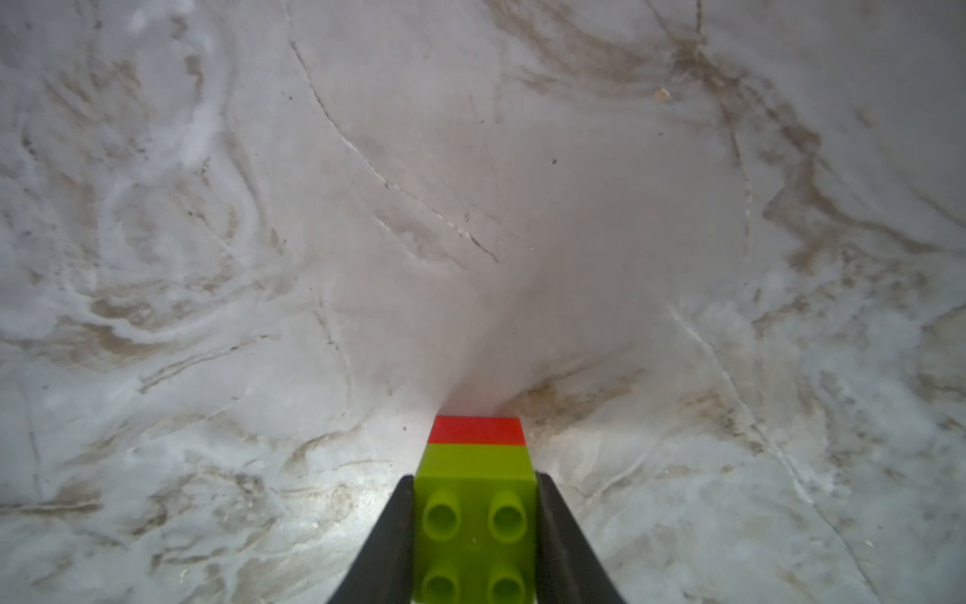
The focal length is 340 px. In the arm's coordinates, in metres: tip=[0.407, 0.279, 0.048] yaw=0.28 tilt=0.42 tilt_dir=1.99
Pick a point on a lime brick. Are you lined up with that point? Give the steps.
Lime brick: pixel (474, 485)
Going straight down, the gripper lands at: (478, 493)
Offset right in the picture ≈ 0.000 m
Offset up in the picture ≈ 0.009 m
Picture right, in the arm's axes = (cos(yaw), sin(yaw)) = (cos(0.28), sin(0.28)) = (0.961, 0.276)
Picture up, in the arm's axes = (-sin(yaw), cos(yaw)) = (-0.276, 0.961)
Move = offset right × picture right + offset up × picture up = 0.000 × (0.961, 0.276) + 0.009 × (-0.276, 0.961) = (-0.002, 0.009) m
New position = tip + move = (0.407, 0.279) + (-0.002, 0.009) = (0.405, 0.288) m
Length of the move = √((-0.002)² + 0.009²) = 0.009 m
Lined up (within 0.02 m)? 0.009 < 0.02, so yes
